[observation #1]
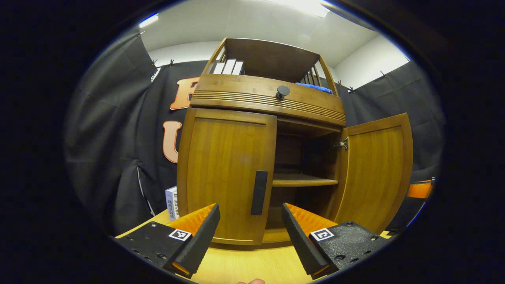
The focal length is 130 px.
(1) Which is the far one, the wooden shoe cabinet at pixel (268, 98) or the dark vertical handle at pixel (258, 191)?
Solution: wooden shoe cabinet
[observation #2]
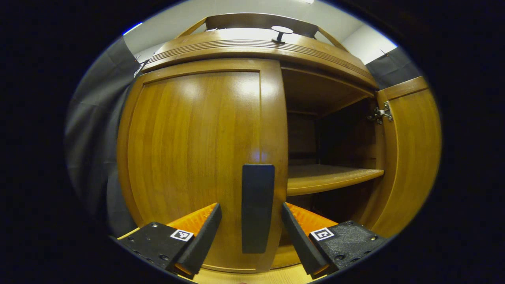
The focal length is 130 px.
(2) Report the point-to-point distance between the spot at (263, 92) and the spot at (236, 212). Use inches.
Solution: 6.9
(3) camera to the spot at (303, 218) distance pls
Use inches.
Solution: 3.6
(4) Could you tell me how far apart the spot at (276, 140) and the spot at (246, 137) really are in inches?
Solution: 1.4
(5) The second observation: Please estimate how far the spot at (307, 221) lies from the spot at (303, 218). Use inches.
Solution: 0.4
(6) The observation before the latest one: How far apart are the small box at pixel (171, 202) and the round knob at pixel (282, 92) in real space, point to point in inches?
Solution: 24.9
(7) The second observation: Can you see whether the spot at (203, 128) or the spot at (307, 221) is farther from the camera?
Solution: spot at (203, 128)
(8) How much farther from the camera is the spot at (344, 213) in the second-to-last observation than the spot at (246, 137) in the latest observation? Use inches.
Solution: 5.6
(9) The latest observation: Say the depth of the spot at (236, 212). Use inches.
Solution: 5.1
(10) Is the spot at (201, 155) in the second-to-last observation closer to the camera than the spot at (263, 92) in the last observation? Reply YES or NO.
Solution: NO
